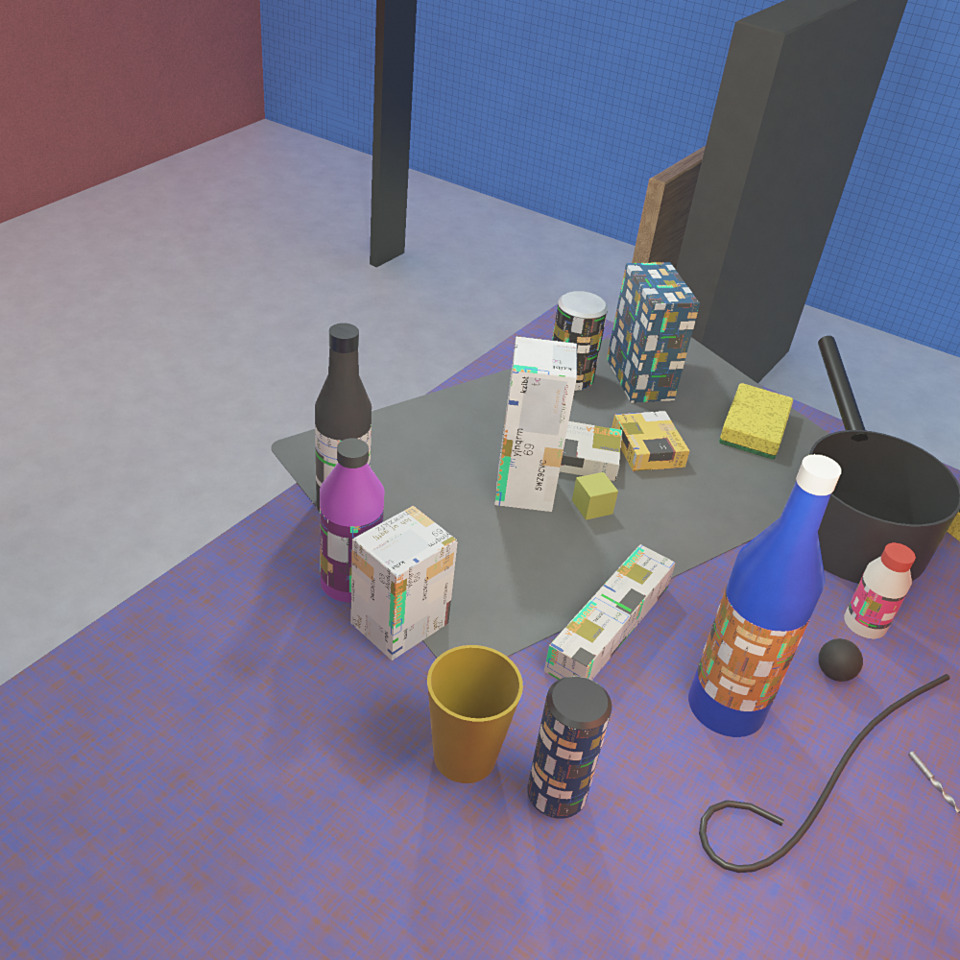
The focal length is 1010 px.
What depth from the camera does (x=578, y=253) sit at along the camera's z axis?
146.74 inches

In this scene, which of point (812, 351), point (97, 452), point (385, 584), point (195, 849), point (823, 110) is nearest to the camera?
point (195, 849)

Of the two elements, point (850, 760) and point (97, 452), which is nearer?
point (850, 760)

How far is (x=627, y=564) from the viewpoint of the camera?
1.065 meters

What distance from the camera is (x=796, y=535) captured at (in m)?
0.822

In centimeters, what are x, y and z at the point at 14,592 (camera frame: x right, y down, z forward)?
(-102.5, 24.8, 222.0)

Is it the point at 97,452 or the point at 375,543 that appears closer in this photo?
the point at 375,543

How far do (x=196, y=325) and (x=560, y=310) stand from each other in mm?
2063

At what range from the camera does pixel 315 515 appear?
114.1 cm

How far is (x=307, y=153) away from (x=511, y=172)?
35.32 inches

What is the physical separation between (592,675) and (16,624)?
1608 millimetres

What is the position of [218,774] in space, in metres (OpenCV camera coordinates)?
(-0.227, 0.256, 0.875)

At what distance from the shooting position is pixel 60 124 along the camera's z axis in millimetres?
3550

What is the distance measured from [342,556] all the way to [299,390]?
197.0cm

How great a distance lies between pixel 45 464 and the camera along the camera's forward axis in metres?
2.556

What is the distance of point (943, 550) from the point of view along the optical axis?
3.921 feet

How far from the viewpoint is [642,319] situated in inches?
51.51
